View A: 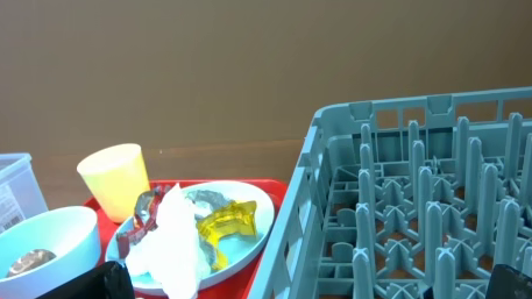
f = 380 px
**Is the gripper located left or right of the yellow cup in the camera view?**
Right

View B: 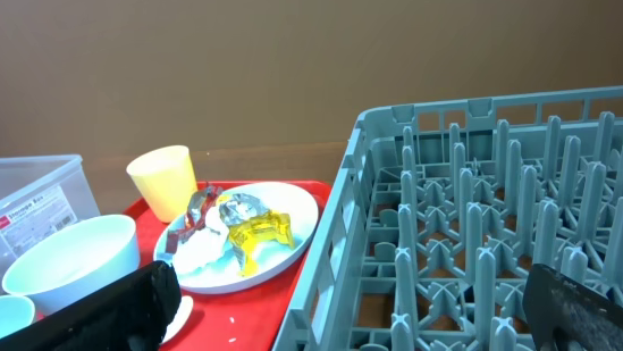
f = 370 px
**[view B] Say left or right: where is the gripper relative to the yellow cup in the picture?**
Right

